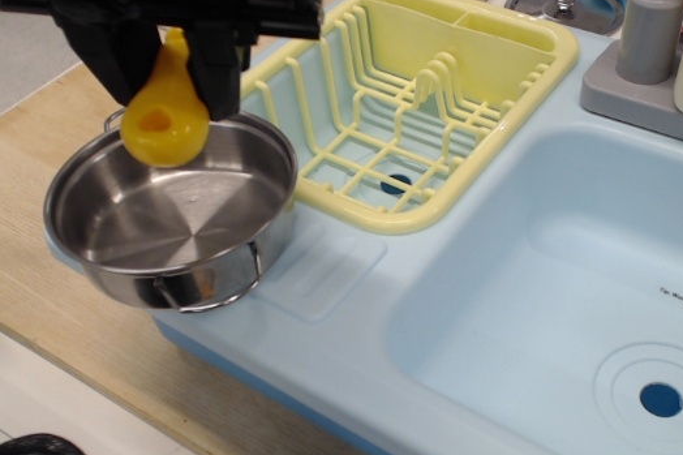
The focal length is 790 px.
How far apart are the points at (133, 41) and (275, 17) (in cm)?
5.7
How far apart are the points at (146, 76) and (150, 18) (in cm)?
3.8
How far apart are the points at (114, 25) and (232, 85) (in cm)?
4.0
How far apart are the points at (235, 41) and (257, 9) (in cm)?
1.1
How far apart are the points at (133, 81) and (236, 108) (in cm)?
3.5
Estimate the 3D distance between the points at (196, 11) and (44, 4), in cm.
4.8
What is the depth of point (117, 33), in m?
0.249
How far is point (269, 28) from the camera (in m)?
0.241
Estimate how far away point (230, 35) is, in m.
0.233
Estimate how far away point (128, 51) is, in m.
0.258
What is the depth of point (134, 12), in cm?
24.0
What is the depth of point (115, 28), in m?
0.246
